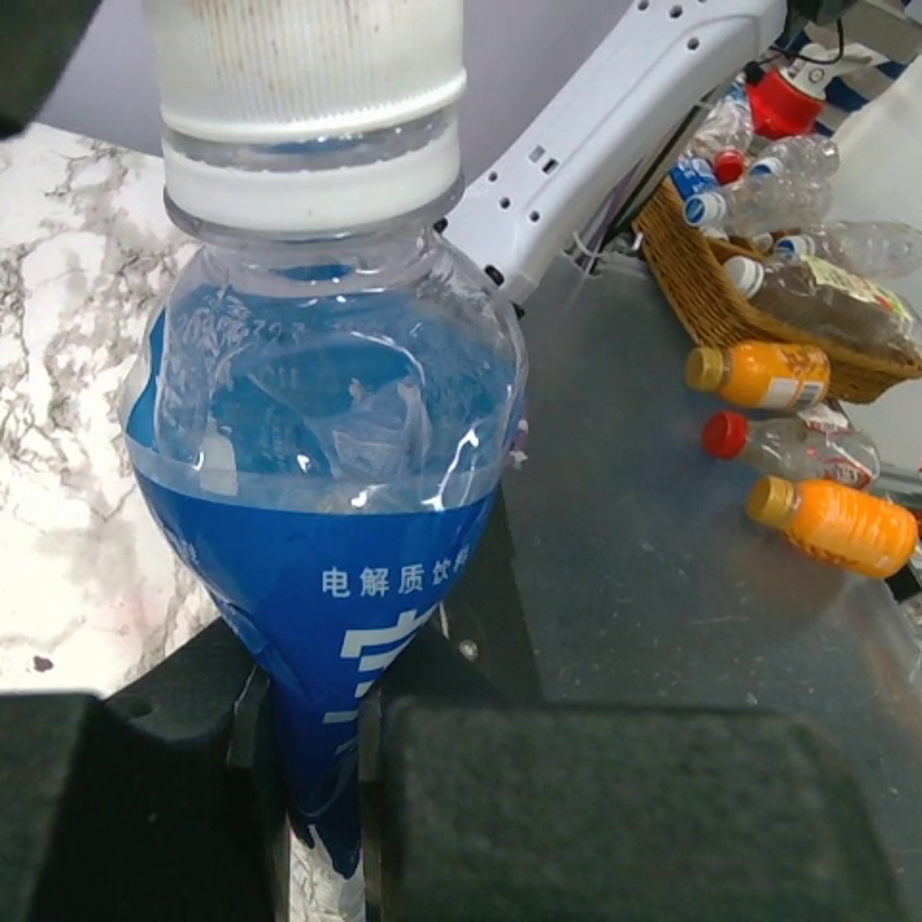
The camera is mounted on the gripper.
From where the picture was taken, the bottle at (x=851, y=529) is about 59.7 cm away.
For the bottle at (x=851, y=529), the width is 6.3 cm.
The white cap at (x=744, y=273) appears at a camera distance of 74.9 cm.
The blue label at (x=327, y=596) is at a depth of 7.9 cm.
